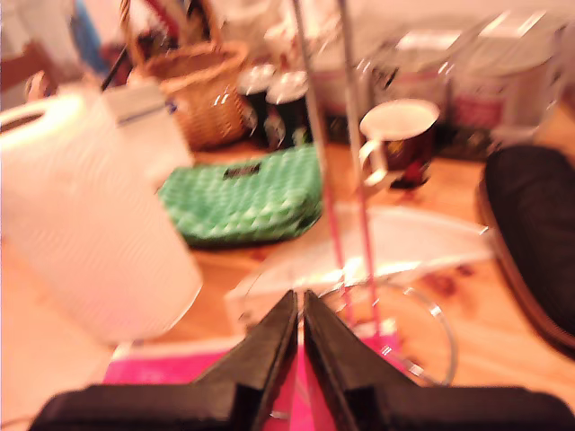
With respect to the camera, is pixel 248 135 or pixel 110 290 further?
pixel 248 135

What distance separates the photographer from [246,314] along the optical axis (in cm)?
38.8

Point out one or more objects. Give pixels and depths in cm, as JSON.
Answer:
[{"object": "stand", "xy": [332, 135], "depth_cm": 58.9}, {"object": "wicker basket", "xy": [193, 85], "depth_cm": 58.1}, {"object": "roll", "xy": [82, 216], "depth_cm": 30.6}]

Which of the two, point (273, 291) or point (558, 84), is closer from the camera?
point (273, 291)

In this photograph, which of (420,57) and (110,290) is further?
(420,57)

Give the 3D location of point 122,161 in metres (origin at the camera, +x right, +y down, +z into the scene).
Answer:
(-0.135, -0.045, 0.322)

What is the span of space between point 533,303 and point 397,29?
17.10 inches

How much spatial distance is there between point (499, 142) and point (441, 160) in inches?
2.82

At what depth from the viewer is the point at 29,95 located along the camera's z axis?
903 mm

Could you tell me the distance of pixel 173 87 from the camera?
0.570m

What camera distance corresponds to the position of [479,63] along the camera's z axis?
1.449 ft

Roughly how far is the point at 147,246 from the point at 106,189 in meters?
0.062

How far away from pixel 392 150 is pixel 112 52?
0.831 metres

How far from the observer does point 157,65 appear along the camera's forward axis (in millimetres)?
746

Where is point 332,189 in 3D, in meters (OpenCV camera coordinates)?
(0.049, -0.035, 0.511)

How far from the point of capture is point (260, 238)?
0.443 metres

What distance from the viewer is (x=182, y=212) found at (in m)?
0.463

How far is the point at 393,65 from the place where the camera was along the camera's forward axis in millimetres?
488
